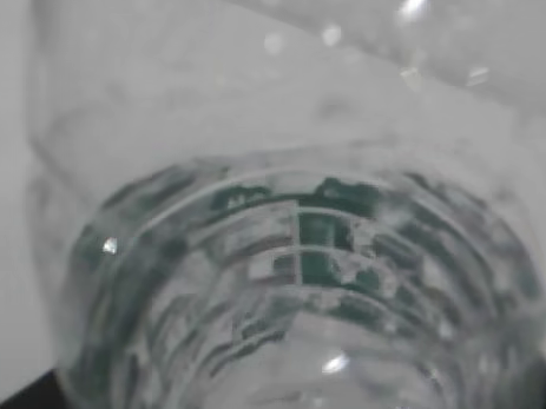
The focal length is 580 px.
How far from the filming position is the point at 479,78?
0.440m

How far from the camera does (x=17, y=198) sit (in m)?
0.318

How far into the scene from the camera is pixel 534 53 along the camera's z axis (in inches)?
16.68

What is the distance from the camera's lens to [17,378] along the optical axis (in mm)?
230

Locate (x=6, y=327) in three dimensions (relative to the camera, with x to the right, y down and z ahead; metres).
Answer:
(-0.109, 0.050, 0.250)

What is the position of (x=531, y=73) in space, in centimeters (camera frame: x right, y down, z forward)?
(19.8, -10.0, 43.1)

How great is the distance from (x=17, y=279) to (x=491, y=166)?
27.7cm

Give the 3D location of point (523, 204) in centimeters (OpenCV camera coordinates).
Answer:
(14.8, 0.0, 33.7)

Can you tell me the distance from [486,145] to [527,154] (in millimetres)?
27

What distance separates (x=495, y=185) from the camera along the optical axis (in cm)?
35.0

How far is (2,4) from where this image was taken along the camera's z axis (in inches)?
20.77

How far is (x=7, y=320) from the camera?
252 millimetres

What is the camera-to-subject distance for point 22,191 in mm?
323

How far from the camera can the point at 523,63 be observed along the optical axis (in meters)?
0.431
